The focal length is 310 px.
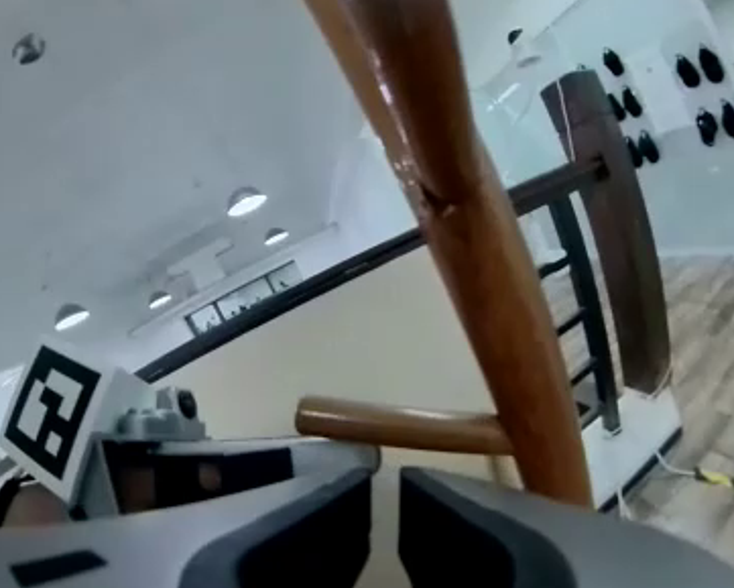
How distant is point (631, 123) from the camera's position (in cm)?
190.7

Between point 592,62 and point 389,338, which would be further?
point 592,62

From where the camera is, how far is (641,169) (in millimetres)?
2020

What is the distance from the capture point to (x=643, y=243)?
78.3cm

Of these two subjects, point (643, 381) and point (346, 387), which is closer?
point (346, 387)

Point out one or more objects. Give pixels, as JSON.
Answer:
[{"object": "pole", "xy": [427, 137]}]

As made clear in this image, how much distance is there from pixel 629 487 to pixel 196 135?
479.9 cm

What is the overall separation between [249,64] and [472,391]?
150.21 inches

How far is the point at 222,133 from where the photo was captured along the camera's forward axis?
365.0 centimetres

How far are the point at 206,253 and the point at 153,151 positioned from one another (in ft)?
9.106

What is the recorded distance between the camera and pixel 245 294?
19.919 feet

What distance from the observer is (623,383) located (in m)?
0.990

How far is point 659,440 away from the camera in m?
0.728

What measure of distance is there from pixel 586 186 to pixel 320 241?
18.664 ft

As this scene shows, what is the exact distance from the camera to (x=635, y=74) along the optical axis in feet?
5.402

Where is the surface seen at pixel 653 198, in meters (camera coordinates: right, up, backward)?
(2.493, 0.884, -2.014)

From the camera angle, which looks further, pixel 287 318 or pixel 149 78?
pixel 149 78

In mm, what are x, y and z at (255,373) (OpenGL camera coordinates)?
(-212, -148, -554)
